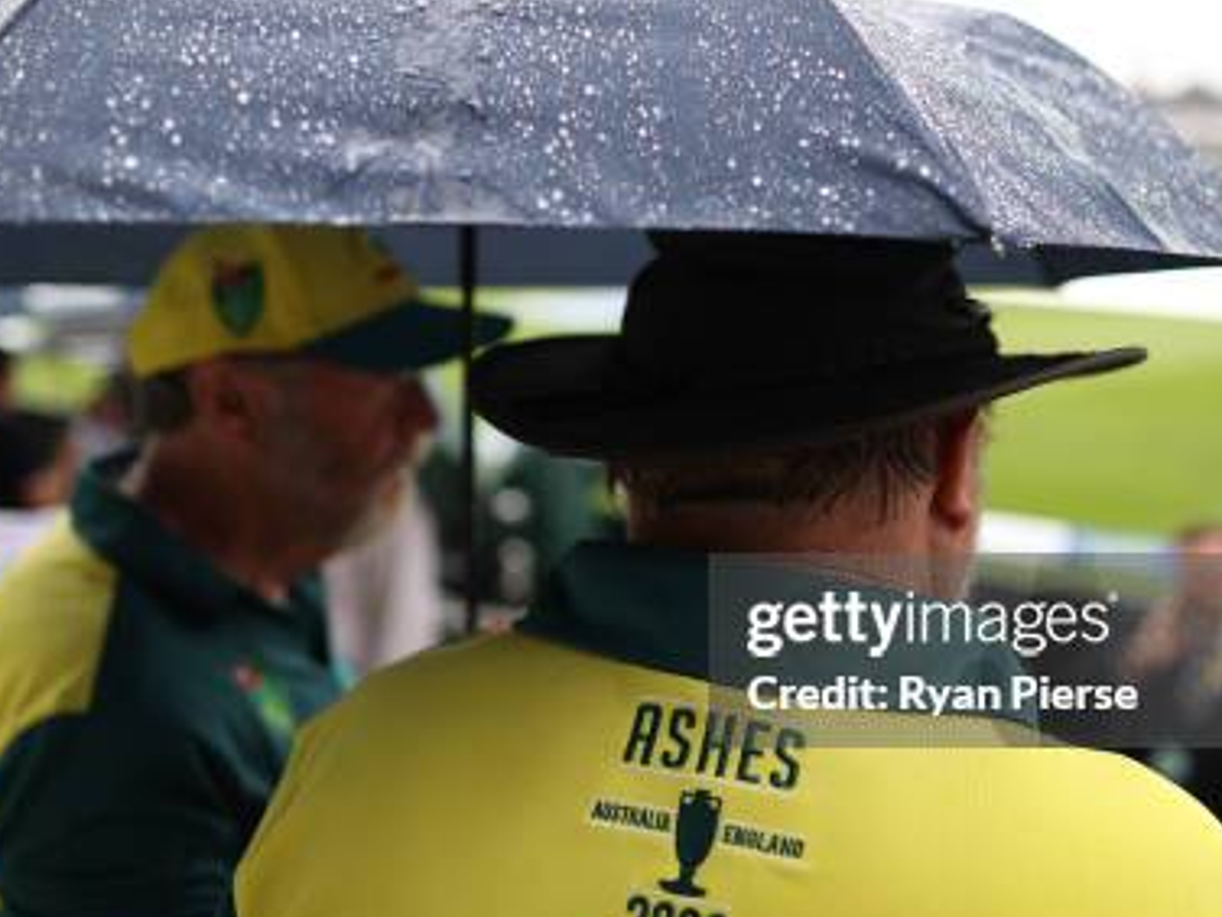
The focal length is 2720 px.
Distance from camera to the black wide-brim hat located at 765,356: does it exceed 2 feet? Yes
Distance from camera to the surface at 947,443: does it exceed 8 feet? No
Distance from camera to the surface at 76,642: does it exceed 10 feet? No
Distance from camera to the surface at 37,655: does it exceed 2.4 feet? Yes
